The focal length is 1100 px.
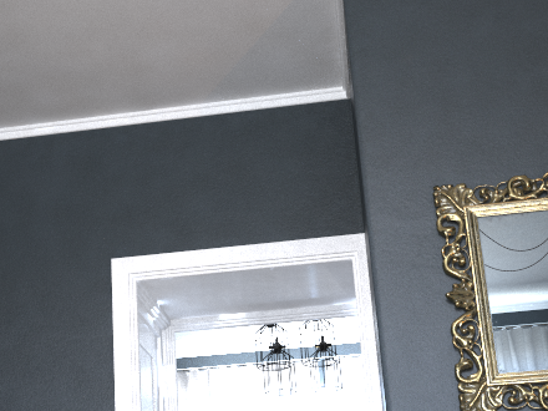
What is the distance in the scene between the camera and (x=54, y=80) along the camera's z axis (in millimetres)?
4857

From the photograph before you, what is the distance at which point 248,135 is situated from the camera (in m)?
5.14

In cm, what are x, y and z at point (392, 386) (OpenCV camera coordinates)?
(38, 58, 353)

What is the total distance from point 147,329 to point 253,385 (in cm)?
394

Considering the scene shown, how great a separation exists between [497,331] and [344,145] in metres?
1.72

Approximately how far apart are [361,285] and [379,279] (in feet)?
3.75

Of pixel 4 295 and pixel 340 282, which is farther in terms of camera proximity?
pixel 340 282

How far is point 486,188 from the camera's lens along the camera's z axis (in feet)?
12.1

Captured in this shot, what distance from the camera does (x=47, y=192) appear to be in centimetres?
514

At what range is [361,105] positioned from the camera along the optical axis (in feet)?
12.7

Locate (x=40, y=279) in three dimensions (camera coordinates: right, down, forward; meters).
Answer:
(-1.07, 0.34, 4.99)

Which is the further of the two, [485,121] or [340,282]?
[340,282]

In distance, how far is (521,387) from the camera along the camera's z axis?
11.4 feet

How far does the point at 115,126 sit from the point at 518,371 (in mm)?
2470

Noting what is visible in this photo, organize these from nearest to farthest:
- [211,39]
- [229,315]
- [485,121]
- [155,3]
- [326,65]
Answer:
[485,121], [155,3], [211,39], [326,65], [229,315]

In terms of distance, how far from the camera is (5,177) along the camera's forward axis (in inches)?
204

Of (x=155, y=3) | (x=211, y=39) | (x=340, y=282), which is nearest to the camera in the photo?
(x=155, y=3)

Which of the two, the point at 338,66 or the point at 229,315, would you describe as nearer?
the point at 338,66

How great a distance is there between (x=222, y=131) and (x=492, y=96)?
1.64 m

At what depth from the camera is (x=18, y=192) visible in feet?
16.9

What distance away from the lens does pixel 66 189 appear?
5135 mm

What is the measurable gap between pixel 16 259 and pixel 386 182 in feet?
6.70

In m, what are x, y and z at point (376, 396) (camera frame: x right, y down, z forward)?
(0.43, 0.80, 4.62)
